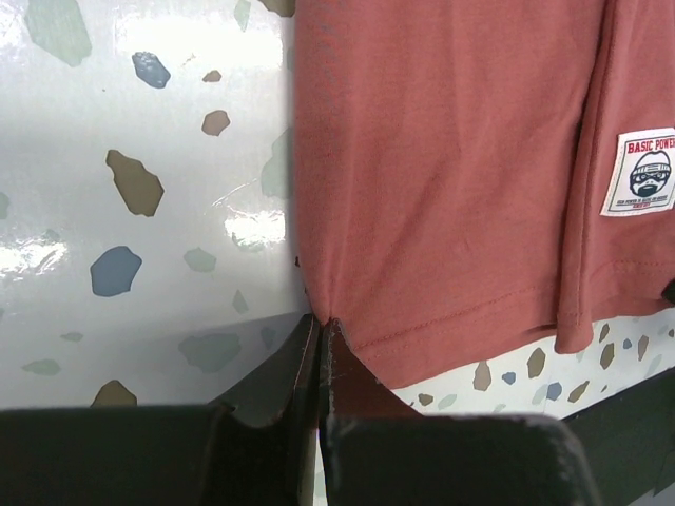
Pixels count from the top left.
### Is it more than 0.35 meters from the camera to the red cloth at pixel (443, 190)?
Nope.

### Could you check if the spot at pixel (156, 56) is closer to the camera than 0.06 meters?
Nope.

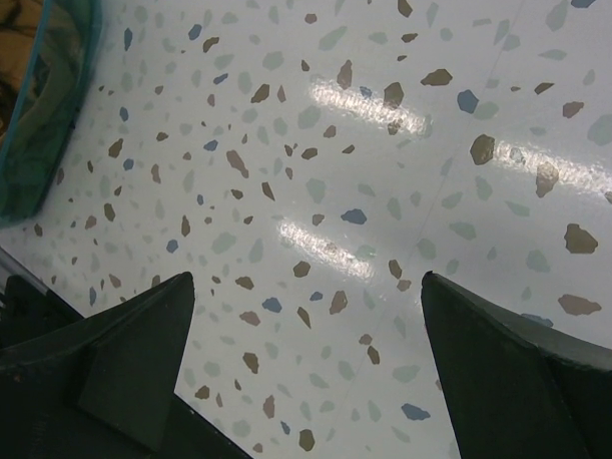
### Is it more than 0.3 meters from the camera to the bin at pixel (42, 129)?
Yep.

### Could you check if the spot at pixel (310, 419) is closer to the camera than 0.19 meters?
Nope.

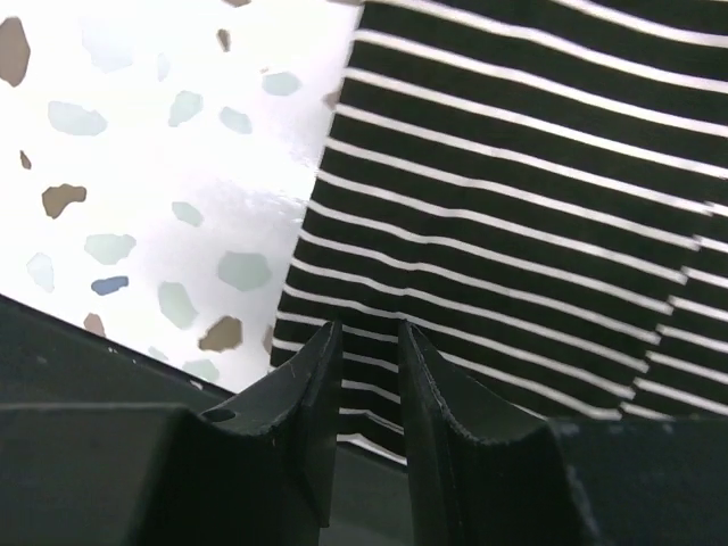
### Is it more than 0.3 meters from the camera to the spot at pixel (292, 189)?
Nope.

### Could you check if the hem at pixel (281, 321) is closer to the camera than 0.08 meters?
Nope.

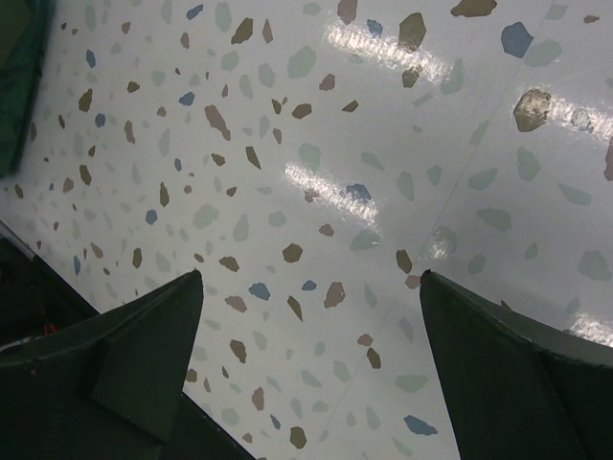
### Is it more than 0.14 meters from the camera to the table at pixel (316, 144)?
Yep.

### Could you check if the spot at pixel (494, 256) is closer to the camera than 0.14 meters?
Nope.

